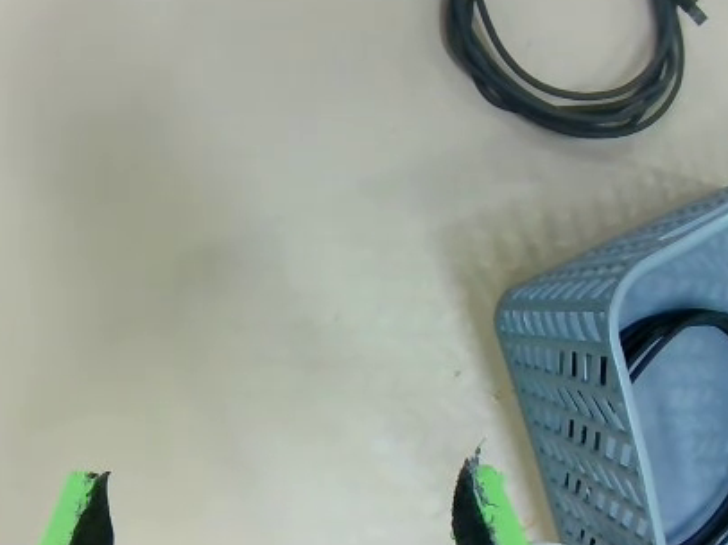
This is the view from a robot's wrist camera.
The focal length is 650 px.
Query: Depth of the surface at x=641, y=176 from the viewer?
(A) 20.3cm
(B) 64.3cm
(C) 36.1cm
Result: C
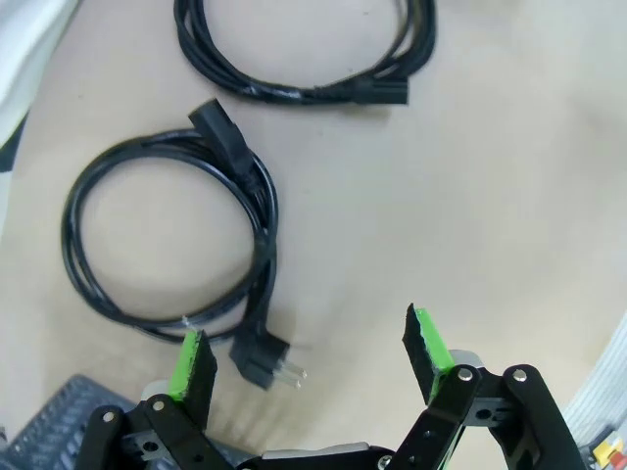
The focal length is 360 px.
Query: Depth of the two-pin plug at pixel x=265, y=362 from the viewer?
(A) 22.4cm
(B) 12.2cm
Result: A
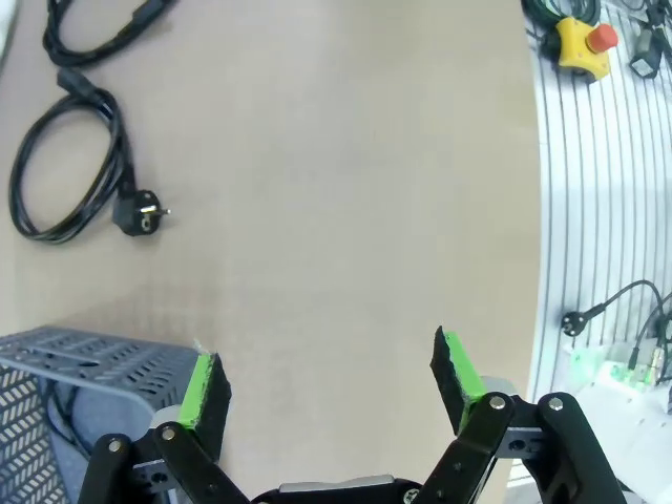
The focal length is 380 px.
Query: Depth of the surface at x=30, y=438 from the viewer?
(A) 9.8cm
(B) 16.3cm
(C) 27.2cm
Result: C
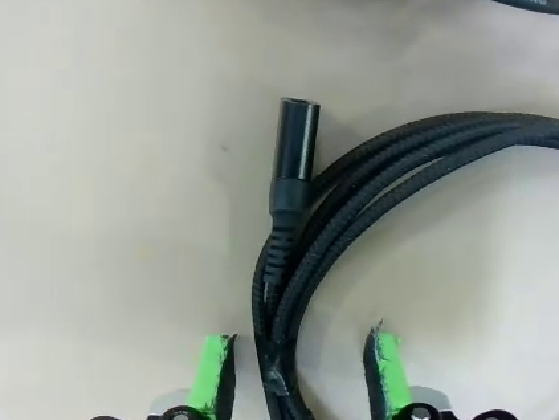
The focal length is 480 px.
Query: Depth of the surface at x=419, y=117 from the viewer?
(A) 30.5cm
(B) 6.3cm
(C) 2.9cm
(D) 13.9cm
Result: D
